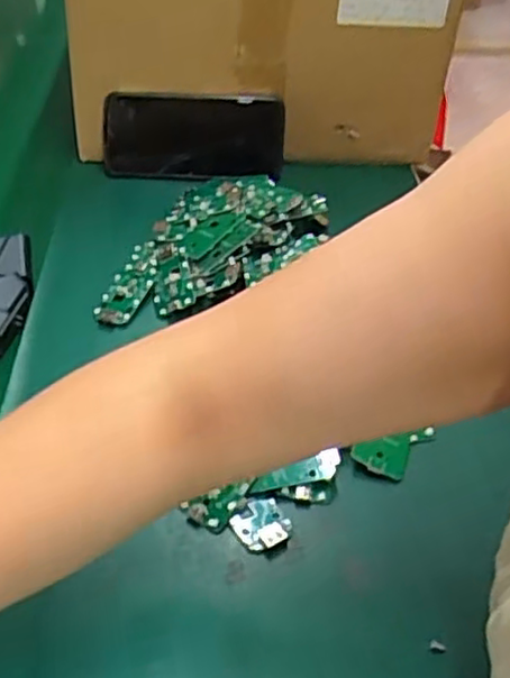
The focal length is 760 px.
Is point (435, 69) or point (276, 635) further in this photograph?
point (435, 69)

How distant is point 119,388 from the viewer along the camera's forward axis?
32.1 centimetres

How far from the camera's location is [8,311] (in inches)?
21.04

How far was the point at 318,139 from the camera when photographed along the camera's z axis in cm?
75.7

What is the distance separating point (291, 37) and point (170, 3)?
13.4 cm

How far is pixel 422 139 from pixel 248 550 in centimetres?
50.7

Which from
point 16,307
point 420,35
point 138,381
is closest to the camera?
point 138,381

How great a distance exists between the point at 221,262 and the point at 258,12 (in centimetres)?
24.3

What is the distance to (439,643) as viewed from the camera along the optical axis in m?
0.40

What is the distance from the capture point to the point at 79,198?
668mm

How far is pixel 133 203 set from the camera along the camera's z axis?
27.37 inches

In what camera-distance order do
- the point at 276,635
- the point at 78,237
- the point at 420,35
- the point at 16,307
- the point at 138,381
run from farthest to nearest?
the point at 420,35
the point at 78,237
the point at 16,307
the point at 276,635
the point at 138,381

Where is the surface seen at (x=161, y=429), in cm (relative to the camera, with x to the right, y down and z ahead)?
(-3.9, 3.7, 32.1)

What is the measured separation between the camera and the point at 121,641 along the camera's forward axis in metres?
0.39

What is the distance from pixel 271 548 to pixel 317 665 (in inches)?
2.55

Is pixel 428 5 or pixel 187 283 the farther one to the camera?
pixel 428 5

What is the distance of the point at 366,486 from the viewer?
46.8cm

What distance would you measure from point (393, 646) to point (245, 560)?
0.09 meters

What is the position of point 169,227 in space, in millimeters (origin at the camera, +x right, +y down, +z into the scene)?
(-72, -94, 633)

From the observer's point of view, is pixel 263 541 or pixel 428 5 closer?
pixel 263 541

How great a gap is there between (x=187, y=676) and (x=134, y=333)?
0.832 ft

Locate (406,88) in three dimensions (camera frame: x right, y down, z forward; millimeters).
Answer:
(149, -247, 738)

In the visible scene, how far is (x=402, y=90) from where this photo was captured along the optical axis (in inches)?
29.18
